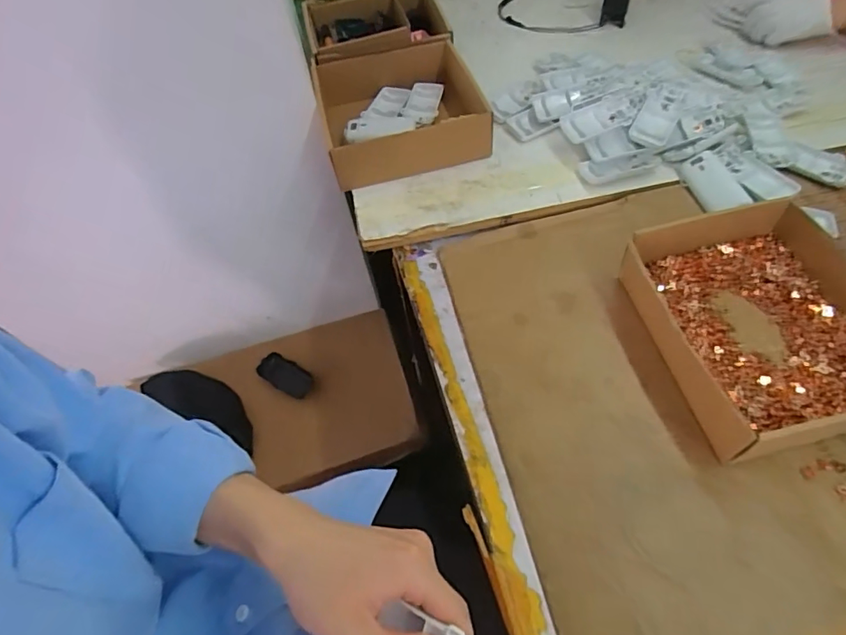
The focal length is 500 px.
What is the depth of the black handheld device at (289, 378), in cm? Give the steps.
Edges: (261, 359), (311, 393)
Actual size ≈ 11.2 cm
Size in pixels = √((311 − 261)² + (393 − 359)²) = 60 px
Depth = focal length × actual size ÷ size in pixels = 500 × 11.2 ÷ 60 = 93.3 cm
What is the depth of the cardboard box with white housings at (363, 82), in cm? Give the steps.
Edges: (326, 138), (487, 101)
Actual size ≈ 22.6 cm
Size in pixels = √((487 − 326)² + (138 − 101)²) = 165 px
Depth = focal length × actual size ÷ size in pixels = 500 × 22.6 ÷ 165 = 68.5 cm
